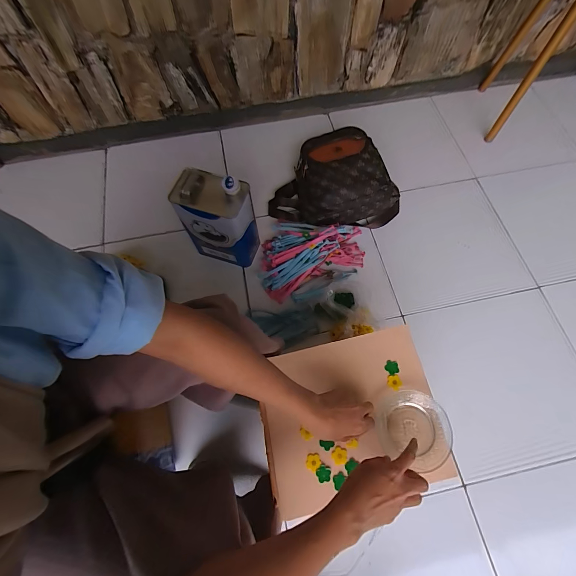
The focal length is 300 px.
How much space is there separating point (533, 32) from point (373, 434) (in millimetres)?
1314

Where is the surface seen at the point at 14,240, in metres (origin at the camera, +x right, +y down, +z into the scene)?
(-0.175, -0.030, 0.193)

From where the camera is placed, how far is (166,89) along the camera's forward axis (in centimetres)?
89.4

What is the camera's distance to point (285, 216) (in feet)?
2.913

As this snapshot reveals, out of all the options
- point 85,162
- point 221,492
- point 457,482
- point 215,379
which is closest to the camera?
point 215,379

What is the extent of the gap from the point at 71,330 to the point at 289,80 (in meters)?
1.011

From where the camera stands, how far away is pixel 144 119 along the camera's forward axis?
0.955 metres

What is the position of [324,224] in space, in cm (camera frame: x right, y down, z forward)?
(10.3, -17.6, 84.3)

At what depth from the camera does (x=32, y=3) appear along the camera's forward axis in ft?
2.231

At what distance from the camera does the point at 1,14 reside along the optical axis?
0.686 m

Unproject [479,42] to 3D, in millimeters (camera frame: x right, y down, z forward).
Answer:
(610, -785, 962)

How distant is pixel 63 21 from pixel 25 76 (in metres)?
0.190

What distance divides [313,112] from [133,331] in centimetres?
103.9

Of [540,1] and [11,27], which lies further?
[540,1]

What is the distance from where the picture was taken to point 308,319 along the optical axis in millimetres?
782

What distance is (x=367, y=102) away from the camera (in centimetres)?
104.8

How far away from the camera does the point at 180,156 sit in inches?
41.94

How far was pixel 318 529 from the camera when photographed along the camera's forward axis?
31.6cm

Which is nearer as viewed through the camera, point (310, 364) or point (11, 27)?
point (310, 364)

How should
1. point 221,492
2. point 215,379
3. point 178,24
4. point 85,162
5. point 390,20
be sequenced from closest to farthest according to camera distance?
point 215,379 < point 221,492 < point 178,24 < point 390,20 < point 85,162

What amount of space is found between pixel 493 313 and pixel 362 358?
1.618 feet

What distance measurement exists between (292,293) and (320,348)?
0.299 metres

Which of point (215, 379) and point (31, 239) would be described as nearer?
point (31, 239)
